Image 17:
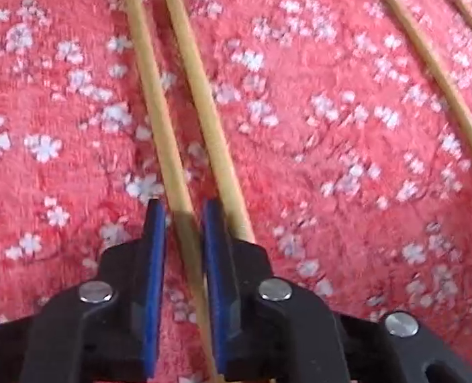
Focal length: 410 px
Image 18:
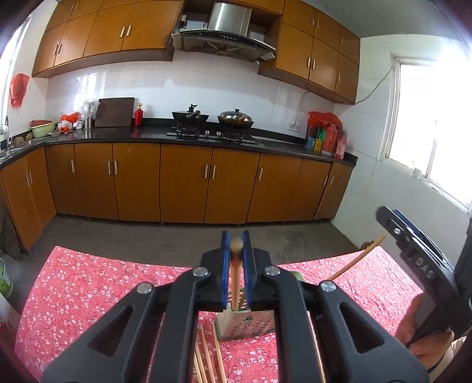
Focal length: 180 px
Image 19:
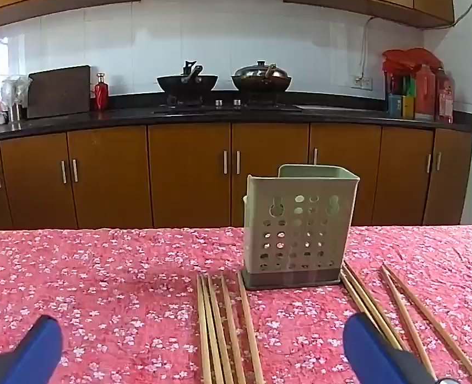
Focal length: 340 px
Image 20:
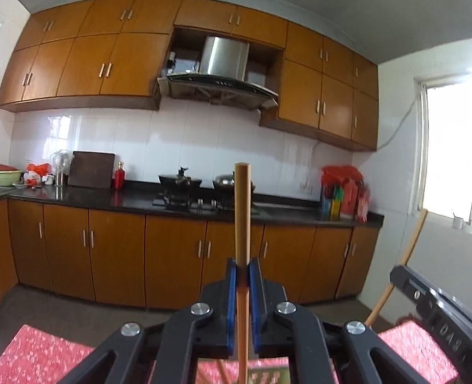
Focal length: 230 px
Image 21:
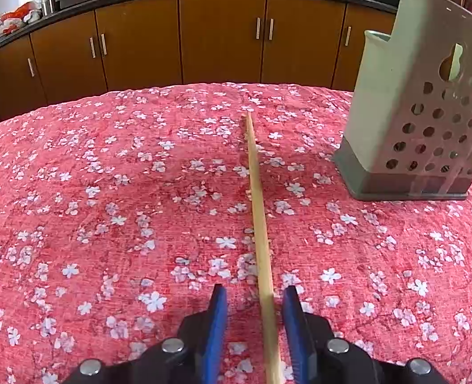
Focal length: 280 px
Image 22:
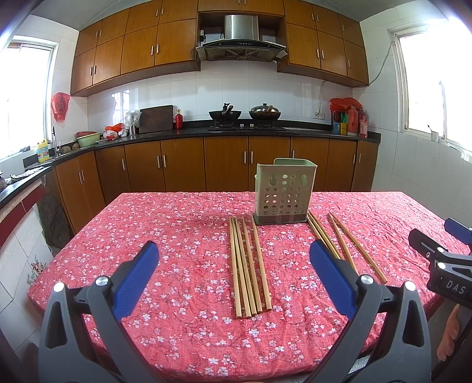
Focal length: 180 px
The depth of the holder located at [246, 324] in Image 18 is 0.24 m.
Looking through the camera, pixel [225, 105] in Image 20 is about 1.91 m away.
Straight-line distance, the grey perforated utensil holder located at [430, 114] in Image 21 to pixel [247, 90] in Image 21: 0.21 m.
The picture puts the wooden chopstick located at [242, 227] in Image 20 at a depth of 0.10 m.
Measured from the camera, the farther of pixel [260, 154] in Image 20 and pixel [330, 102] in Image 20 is pixel [260, 154] in Image 20.
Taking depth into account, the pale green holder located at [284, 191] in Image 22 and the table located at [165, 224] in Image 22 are 0.30 m apart.
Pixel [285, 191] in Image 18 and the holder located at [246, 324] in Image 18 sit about 1.51 m from each other.
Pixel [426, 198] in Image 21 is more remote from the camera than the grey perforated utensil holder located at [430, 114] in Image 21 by 0.05 m.
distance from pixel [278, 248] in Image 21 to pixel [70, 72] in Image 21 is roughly 1.47 m
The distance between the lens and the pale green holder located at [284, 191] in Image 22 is 0.40 m.
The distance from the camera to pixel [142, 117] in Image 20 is 1.77 m.
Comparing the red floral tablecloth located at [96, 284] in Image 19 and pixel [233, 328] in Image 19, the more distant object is the red floral tablecloth located at [96, 284] in Image 19.
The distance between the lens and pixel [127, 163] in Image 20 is 1.78 m.
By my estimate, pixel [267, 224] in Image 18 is 1.88 m from the camera.
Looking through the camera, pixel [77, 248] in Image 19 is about 0.51 m away.
